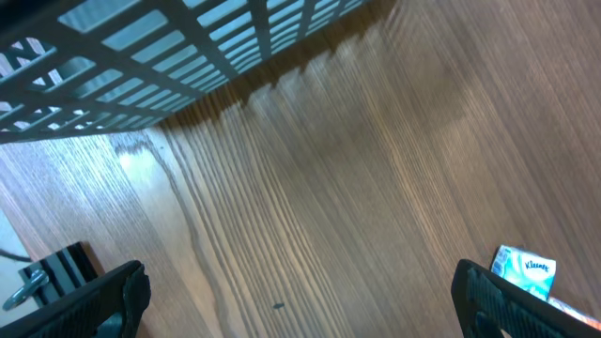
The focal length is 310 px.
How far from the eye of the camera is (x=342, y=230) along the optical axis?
347 millimetres

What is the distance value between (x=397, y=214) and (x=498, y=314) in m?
0.281

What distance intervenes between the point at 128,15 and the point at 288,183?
0.247 m

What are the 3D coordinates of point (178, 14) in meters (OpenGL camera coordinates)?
(-0.053, 0.067, -0.130)

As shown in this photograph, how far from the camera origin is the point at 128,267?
0.088 m

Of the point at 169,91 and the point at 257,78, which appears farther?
the point at 257,78

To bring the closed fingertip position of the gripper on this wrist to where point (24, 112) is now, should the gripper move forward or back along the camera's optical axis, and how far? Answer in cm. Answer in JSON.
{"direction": "forward", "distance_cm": 4.4}

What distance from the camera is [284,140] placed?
341mm

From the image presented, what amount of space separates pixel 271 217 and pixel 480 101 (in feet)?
0.887

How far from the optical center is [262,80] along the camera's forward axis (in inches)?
13.29

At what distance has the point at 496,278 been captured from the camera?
0.256ft

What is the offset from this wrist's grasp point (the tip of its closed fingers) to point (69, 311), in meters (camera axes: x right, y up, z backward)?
(-0.050, 0.003, 0.030)

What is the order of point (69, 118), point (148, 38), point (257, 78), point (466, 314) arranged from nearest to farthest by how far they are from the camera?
1. point (466, 314)
2. point (148, 38)
3. point (69, 118)
4. point (257, 78)

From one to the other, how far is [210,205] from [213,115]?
0.100 m

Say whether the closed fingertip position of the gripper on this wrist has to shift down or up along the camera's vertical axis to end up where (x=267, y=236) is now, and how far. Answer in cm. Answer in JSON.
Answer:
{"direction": "down", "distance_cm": 4.1}

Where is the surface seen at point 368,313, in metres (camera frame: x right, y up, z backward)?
(0.078, -0.166, -0.352)

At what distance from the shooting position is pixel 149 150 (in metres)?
0.338

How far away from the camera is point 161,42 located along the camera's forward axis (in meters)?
0.145

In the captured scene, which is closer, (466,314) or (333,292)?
(466,314)

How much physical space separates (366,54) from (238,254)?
0.267 metres

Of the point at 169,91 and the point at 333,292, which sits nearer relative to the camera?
the point at 169,91

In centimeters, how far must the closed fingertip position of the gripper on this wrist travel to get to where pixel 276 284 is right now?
27.2

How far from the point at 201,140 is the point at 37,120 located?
0.615 ft

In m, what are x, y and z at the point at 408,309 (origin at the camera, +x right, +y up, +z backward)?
(0.124, -0.162, -0.353)

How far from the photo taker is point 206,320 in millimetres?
349

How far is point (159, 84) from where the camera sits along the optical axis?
197mm

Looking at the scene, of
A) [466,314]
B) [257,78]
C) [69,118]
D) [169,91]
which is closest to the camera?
[466,314]
